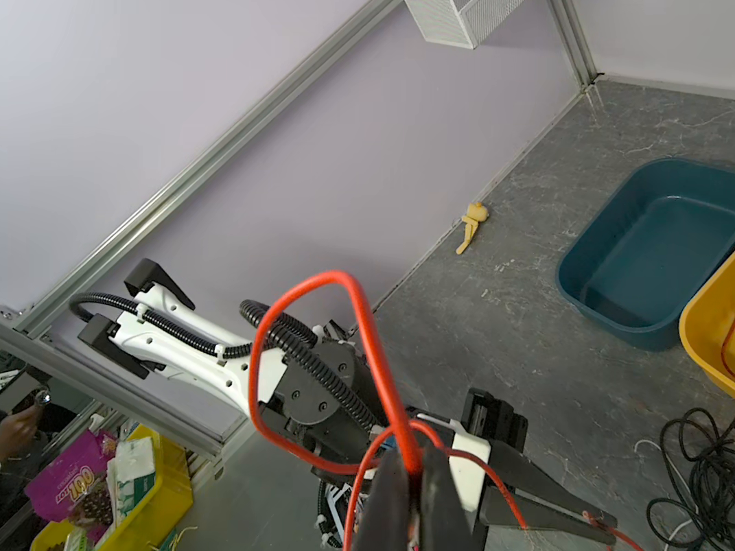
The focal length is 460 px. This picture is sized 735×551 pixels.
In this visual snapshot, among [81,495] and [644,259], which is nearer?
[644,259]

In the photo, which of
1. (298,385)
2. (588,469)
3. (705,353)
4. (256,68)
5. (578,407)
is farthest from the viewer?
(256,68)

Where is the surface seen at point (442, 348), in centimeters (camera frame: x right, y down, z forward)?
(12.3, 10.4, 74.1)

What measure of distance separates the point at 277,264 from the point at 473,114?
18.12 inches

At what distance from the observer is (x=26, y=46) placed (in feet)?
1.95

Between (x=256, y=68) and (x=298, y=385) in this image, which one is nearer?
(x=298, y=385)

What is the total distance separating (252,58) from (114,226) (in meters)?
0.31

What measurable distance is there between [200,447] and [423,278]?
50.3 centimetres

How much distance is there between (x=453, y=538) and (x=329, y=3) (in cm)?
76.0

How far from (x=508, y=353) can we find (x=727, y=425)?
0.867ft

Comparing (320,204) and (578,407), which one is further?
(320,204)

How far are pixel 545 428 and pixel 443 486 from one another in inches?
21.58

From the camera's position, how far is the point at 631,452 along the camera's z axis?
50.2 centimetres

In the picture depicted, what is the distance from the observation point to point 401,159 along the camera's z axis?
846 millimetres

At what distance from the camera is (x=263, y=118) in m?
0.71

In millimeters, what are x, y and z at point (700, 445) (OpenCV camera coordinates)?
(340, 160, 464)

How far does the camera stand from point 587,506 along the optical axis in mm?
296

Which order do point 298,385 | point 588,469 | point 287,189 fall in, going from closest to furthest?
point 298,385 < point 588,469 < point 287,189

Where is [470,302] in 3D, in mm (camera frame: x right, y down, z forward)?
(173, 38, 757)

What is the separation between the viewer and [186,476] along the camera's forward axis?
0.92 meters

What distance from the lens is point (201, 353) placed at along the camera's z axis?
0.47 metres

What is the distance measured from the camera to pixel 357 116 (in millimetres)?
782

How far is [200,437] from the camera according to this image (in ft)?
3.03
